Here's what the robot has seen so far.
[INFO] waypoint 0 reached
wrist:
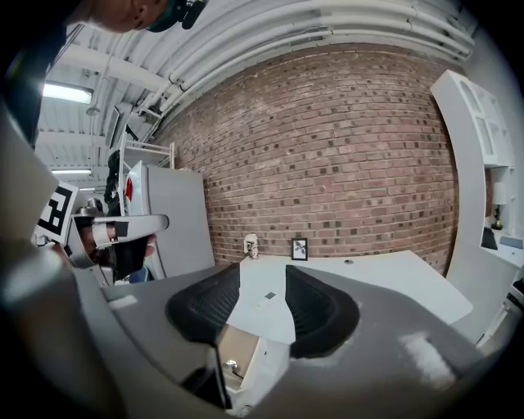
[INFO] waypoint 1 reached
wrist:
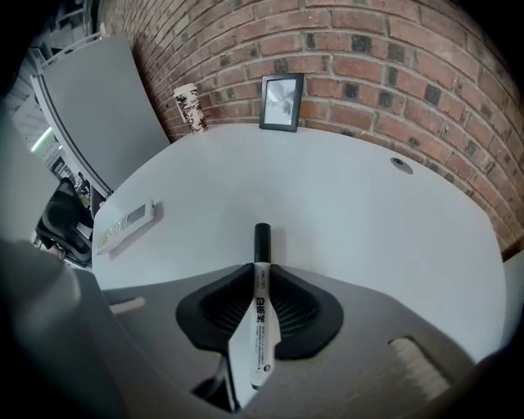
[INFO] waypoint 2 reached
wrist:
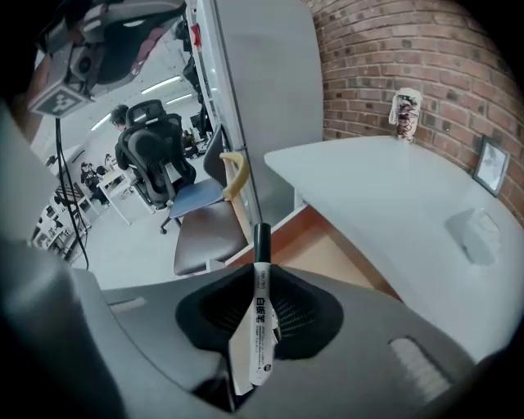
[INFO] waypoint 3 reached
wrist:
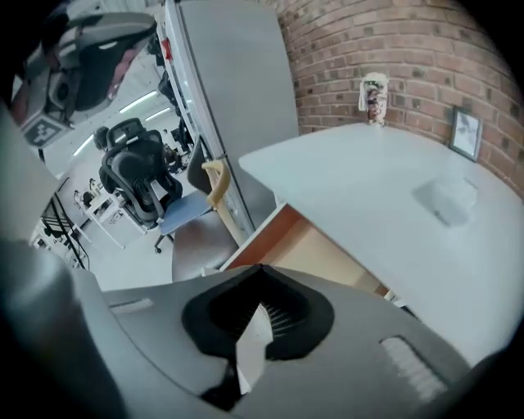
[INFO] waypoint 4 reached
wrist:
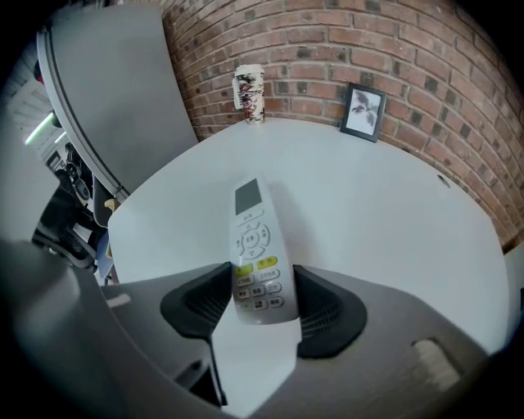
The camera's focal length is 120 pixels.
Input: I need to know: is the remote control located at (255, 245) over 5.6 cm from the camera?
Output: yep
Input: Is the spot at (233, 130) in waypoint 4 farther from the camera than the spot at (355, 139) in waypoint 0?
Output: nope
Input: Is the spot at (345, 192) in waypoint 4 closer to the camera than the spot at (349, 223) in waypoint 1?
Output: nope
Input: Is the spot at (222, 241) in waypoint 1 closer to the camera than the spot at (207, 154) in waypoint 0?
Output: yep
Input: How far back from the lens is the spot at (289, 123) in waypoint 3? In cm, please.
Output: 61.7
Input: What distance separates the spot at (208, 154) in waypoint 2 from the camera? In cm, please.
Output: 52.3
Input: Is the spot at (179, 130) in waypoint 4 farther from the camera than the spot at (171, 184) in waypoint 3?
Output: nope
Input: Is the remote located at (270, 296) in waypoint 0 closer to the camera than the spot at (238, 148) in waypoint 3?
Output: yep
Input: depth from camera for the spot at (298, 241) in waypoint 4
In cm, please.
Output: 12.3
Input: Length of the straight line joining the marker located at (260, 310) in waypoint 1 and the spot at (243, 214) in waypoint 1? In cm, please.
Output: 10.7
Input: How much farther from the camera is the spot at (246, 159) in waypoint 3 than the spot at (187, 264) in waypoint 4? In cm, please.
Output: 11.5
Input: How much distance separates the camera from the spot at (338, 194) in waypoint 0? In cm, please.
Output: 69.0
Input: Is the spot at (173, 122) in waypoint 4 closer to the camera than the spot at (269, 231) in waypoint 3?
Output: nope
